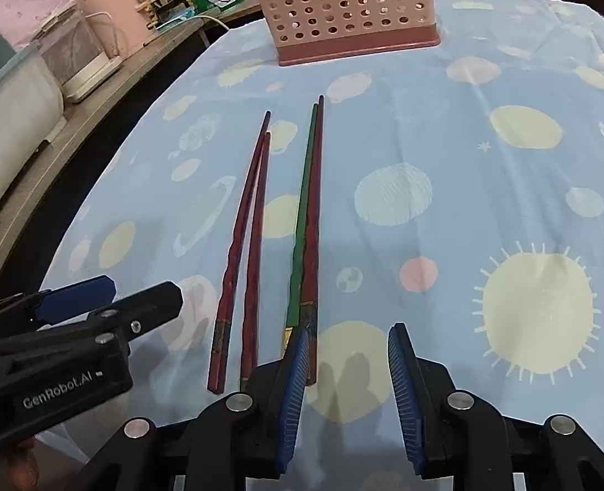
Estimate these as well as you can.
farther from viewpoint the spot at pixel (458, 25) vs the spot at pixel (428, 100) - The spot at pixel (458, 25)
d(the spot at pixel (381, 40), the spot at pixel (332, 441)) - 0.36 m
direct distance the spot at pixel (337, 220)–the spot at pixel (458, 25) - 0.32 m
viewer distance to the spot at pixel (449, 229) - 0.17 m
